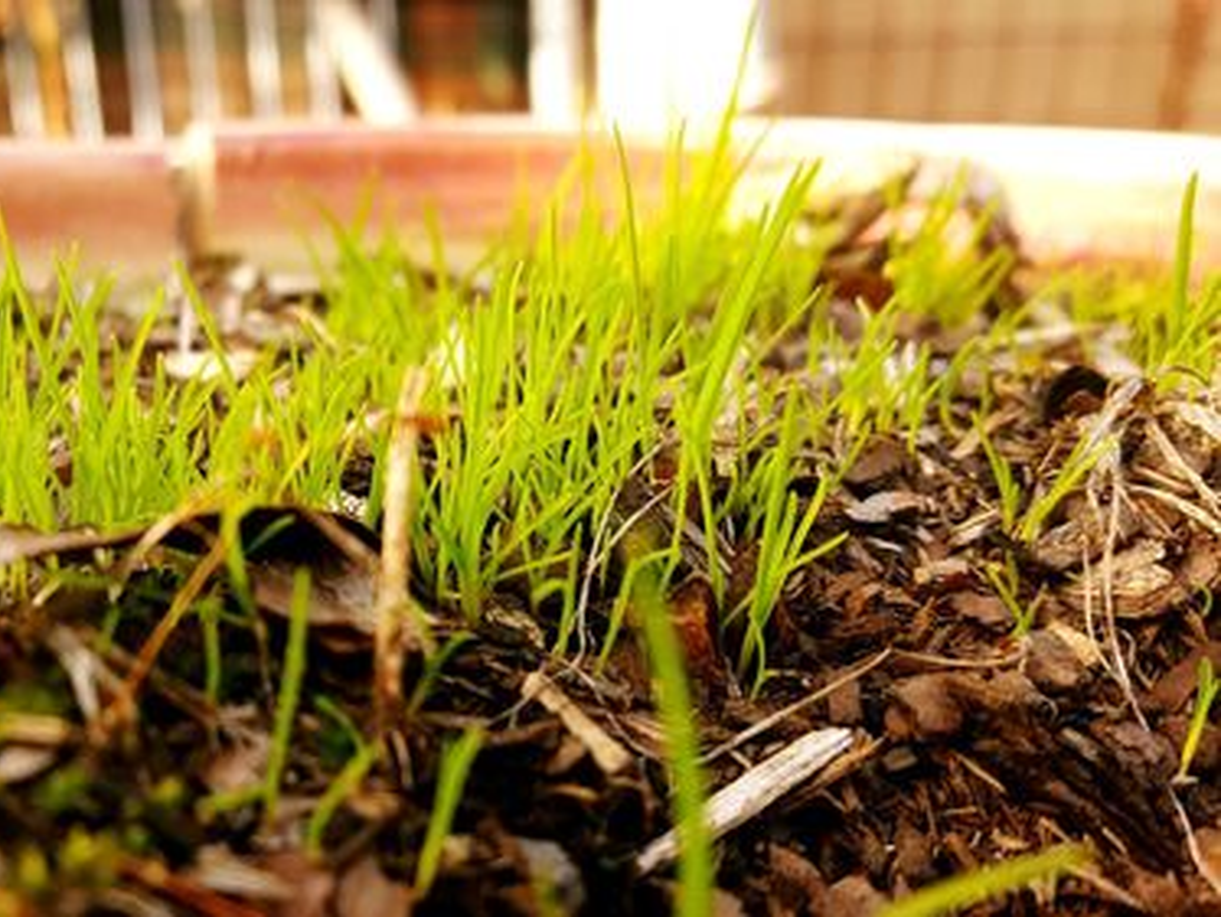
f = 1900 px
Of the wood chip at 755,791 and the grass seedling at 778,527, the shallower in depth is the wood chip.
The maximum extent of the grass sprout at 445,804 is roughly two centimetres.
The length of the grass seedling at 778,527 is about five centimetres.
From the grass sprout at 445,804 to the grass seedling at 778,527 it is twelve centimetres.
